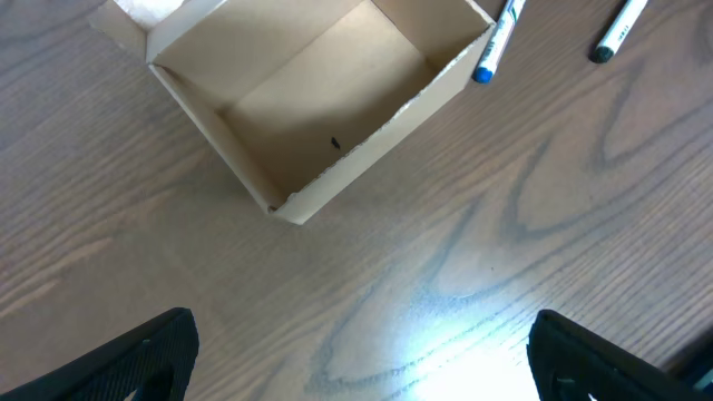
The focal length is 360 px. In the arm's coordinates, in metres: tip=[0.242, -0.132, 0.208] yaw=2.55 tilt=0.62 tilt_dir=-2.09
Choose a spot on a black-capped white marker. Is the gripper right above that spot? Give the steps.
Black-capped white marker: pixel (619, 28)
Going straight down, the gripper lands at: (370, 282)
Error right in the image ~ 0.217 m
Error up in the image ~ 0.220 m
Image right, in the arm's axes = (cos(yaw), sin(yaw)) = (cos(2.55), sin(2.55)) = (-0.830, 0.558)
Image up, in the arm's axes = (-sin(yaw), cos(yaw)) = (-0.558, -0.830)
Move = error right * image right + error up * image up = 0.217 * (-0.830, 0.558) + 0.220 * (-0.558, -0.830) = (-0.303, -0.062) m
New position = tip + move = (0.242, -0.132) + (-0.303, -0.062) = (-0.061, -0.194) m
Length of the move = sqrt((-0.303)**2 + (-0.062)**2) = 0.309 m
Lined up (within 0.02 m)? 0.309 >= 0.02, so no
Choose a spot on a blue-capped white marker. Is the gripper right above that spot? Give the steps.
Blue-capped white marker: pixel (494, 51)
Going straight down, the gripper lands at: (370, 282)
Error right in the image ~ 0.109 m
Error up in the image ~ 0.201 m
Image right, in the arm's axes = (cos(yaw), sin(yaw)) = (cos(2.55), sin(2.55)) = (-0.830, 0.558)
Image up, in the arm's axes = (-sin(yaw), cos(yaw)) = (-0.558, -0.830)
Move = error right * image right + error up * image up = 0.109 * (-0.830, 0.558) + 0.201 * (-0.558, -0.830) = (-0.203, -0.106) m
New position = tip + move = (0.242, -0.132) + (-0.203, -0.106) = (0.039, -0.238) m
Length of the move = sqrt((-0.203)**2 + (-0.106)**2) = 0.229 m
Lined up (within 0.02 m)? 0.229 >= 0.02, so no
